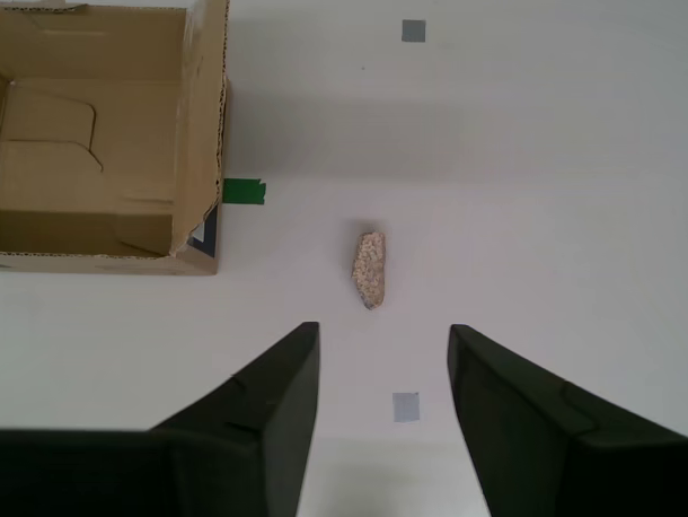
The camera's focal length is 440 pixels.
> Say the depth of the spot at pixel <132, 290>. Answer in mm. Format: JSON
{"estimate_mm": 415}
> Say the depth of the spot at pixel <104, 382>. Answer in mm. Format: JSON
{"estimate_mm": 398}
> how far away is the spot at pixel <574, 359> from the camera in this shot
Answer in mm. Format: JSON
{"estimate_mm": 401}
